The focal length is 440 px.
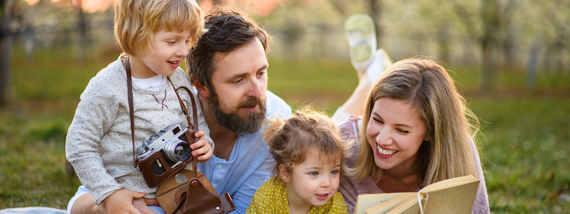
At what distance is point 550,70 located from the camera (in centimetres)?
1808

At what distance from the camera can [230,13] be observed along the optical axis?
123 inches

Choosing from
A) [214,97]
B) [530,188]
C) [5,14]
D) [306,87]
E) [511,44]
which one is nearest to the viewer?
[214,97]

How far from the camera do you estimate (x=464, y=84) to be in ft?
46.3

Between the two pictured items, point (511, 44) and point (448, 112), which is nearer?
point (448, 112)

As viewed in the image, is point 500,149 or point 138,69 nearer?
point 138,69

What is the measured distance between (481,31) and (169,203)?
1272cm

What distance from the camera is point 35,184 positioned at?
421 centimetres

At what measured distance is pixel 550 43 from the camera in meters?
14.1

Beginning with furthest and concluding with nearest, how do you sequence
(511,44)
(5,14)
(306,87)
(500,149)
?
(511,44) > (306,87) > (5,14) > (500,149)

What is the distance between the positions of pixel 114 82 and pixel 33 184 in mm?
2508

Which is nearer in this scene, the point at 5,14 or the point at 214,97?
the point at 214,97

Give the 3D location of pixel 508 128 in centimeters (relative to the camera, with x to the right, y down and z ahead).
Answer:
(410, 39, 802)

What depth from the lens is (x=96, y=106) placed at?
2281mm

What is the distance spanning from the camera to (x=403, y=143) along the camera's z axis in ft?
7.92

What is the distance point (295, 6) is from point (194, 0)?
2086 centimetres

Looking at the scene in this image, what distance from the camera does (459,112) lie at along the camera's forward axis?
8.12 ft

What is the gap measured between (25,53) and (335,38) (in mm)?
18103

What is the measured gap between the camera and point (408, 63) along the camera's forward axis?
8.50ft

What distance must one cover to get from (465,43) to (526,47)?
2527 millimetres

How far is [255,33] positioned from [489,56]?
36.8 feet

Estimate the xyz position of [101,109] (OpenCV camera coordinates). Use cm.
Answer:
(-96, 1, 230)

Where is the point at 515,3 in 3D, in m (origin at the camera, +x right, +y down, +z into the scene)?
(6.40, -2.86, 12.16)
